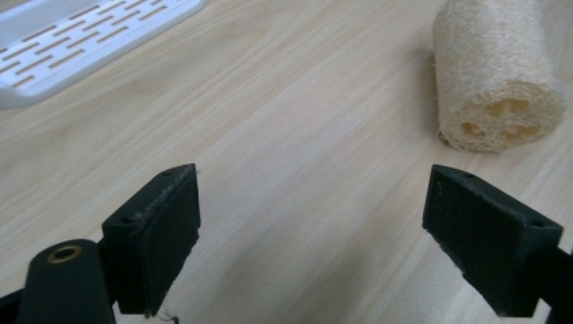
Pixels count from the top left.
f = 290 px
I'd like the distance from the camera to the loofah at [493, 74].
Roughly 11.9 centimeters.
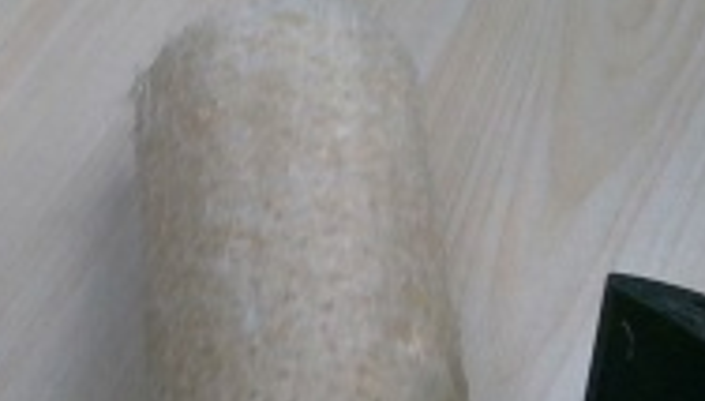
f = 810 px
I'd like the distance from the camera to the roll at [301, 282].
Roughly 10.7 centimeters.
